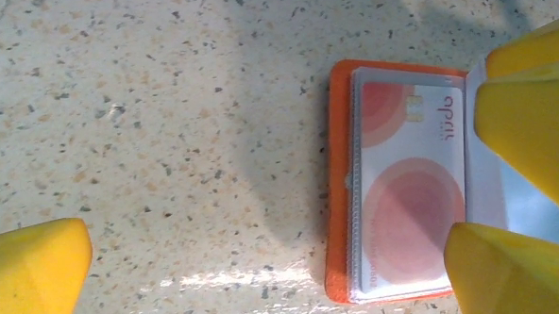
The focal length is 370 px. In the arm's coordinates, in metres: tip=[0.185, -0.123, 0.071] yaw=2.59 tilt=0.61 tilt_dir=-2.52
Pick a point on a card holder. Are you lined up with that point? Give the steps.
Card holder: at (340, 191)
Spot straight below the gripper: (228, 201)
Offset right in the image: about 0.046 m
Offset up in the image: about 0.004 m
Image right, in the arm's axes = (cos(yaw), sin(yaw)) = (cos(2.59), sin(2.59)) = (-0.852, 0.524)
Image up, in the arm's axes = (-sin(yaw), cos(yaw)) = (-0.524, -0.852)
Move = offset right * image right + offset up * image up = 0.046 * (-0.852, 0.524) + 0.004 * (-0.524, -0.852) = (-0.041, 0.021) m
New position = tip + move = (0.185, -0.123) + (-0.041, 0.021) = (0.144, -0.102) m
Length of the move = sqrt((-0.041)^2 + 0.021^2) = 0.046 m
Lined up (within 0.02 m)? 0.046 >= 0.02, so no
